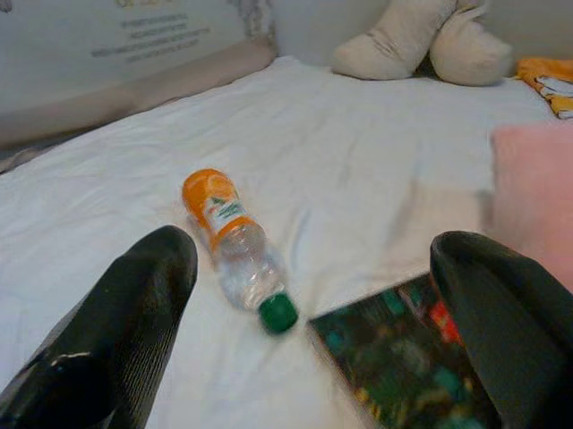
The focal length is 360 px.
> Say the depth of the bottle at (x=236, y=249). I need it in m.
About 0.341 meters from the camera.
> Teleop here, how wide is the bottle at (x=236, y=249) so I can set the jaws? I need it in m.
Approximately 0.057 meters.
